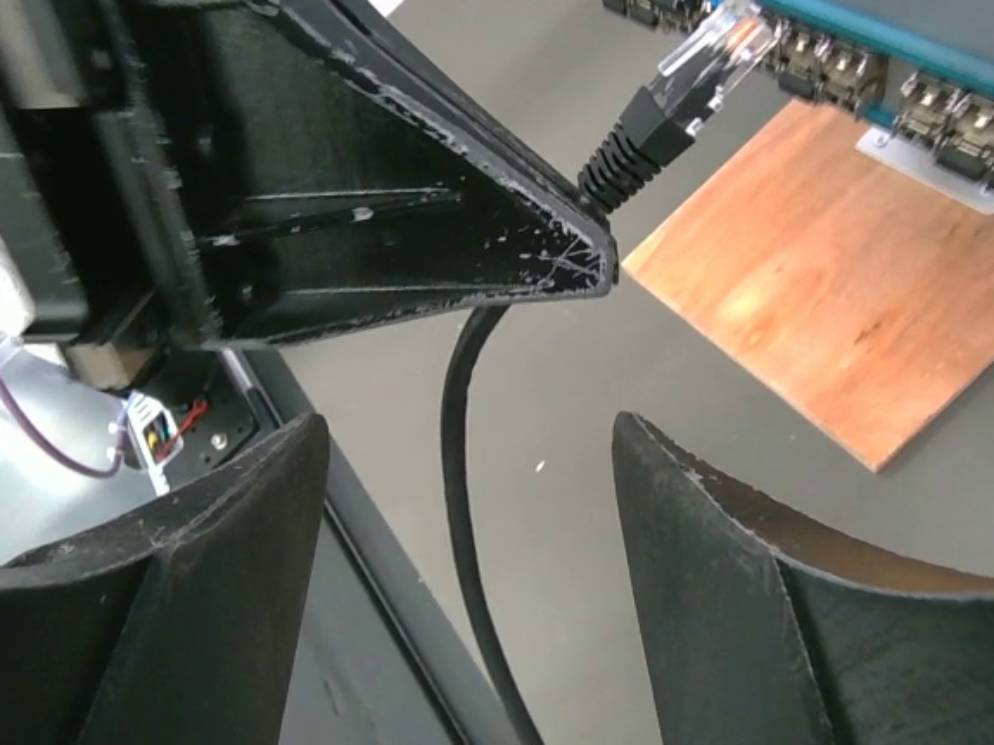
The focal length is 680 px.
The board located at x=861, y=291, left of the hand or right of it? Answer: Right.
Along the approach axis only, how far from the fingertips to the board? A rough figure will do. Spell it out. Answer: Nine inches.
